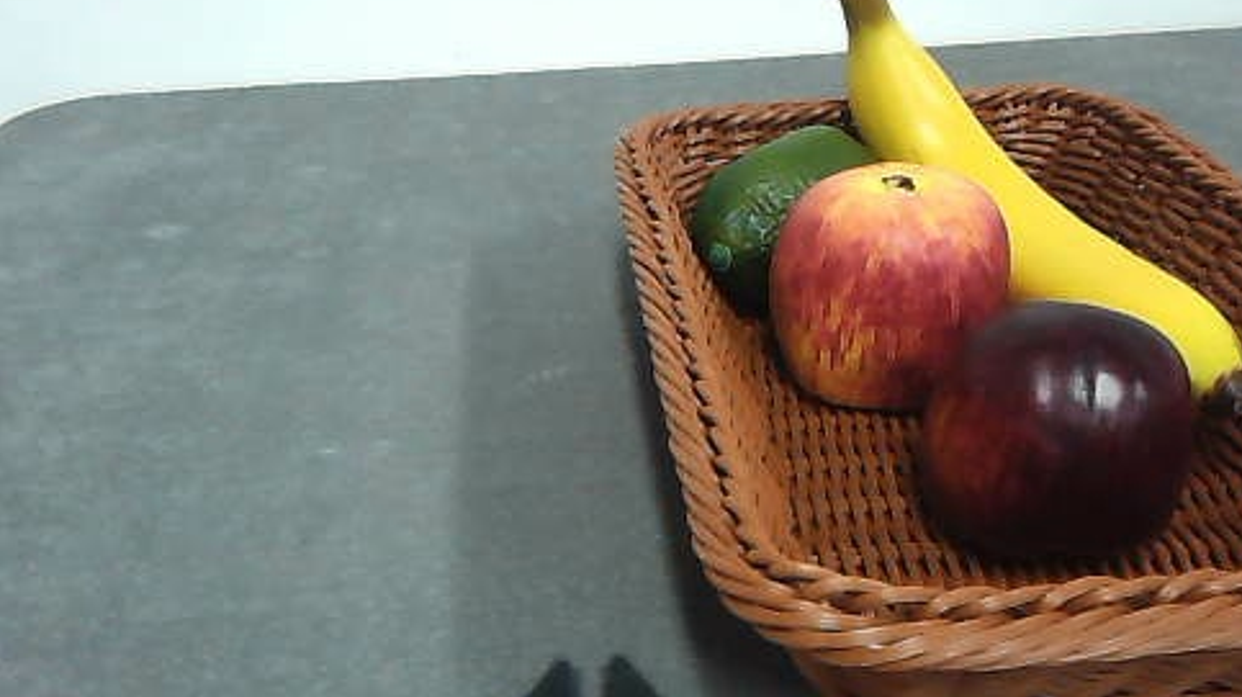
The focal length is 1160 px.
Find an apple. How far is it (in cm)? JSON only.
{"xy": [891, 250], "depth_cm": 32.2}
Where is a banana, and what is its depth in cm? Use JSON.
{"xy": [914, 117], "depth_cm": 40.0}
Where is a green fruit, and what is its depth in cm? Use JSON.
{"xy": [747, 199], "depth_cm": 39.0}
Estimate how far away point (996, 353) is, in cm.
28.0
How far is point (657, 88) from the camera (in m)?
0.677
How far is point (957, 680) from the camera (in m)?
0.234
